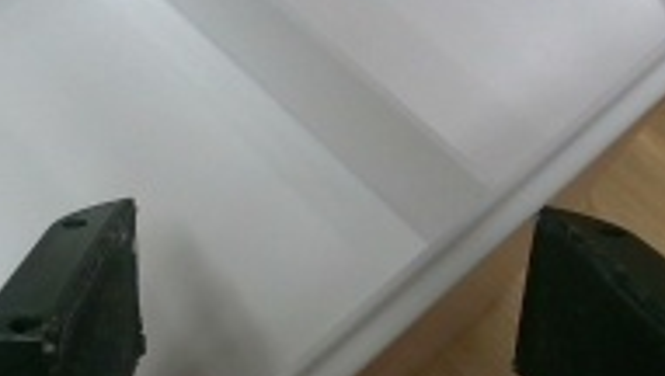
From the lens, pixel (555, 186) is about 11.5 centimeters away.
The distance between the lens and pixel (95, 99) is 19.6 centimeters.
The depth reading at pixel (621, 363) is 8.0 centimeters.
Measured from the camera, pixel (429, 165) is 16.7 centimeters away.
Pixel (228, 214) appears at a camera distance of 18.2 centimeters.
